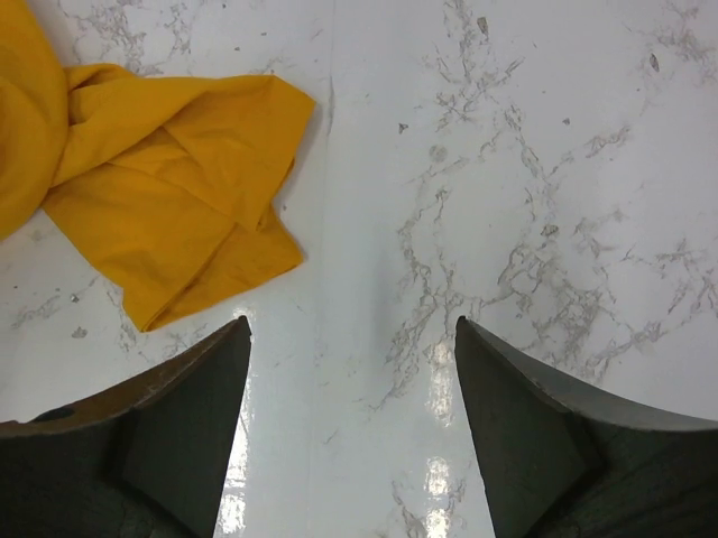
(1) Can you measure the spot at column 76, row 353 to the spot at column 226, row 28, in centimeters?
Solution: 26.2 cm
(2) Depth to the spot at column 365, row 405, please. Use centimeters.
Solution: 29.7 cm
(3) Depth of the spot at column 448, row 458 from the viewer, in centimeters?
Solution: 29.2 cm
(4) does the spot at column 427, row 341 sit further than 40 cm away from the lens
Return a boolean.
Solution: false
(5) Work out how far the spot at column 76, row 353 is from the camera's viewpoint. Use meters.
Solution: 0.304 m
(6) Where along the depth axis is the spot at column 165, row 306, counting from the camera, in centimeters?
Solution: 29.0 cm
